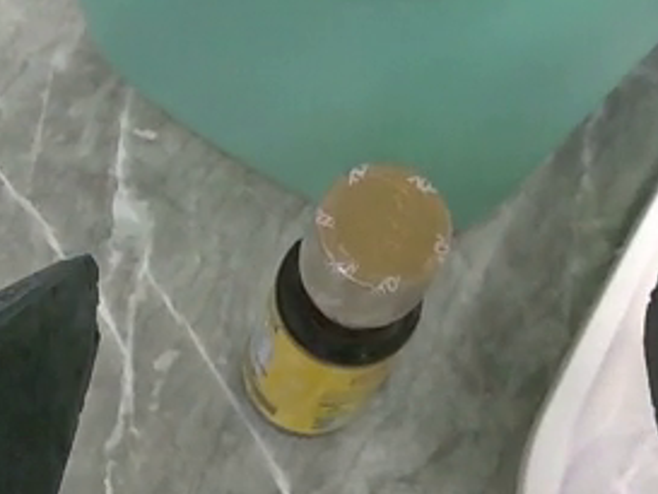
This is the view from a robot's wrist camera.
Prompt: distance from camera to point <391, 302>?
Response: That's 7.6 in.

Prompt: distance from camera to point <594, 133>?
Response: That's 14.9 in.

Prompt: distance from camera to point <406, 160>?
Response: That's 11.0 in.

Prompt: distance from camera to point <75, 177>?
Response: That's 13.5 in.

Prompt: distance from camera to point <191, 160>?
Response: That's 13.8 in.

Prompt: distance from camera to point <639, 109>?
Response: That's 15.2 in.

